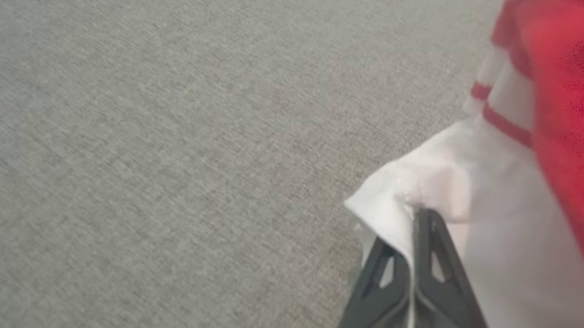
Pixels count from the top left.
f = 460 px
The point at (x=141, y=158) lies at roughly 0.168 metres from the camera.
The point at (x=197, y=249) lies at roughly 0.143 metres from the camera.
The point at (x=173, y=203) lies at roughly 0.155 metres from the camera.
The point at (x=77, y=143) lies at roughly 0.177 metres from the camera.
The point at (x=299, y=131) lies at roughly 0.170 metres from the camera.
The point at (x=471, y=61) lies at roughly 0.194 metres from the camera.
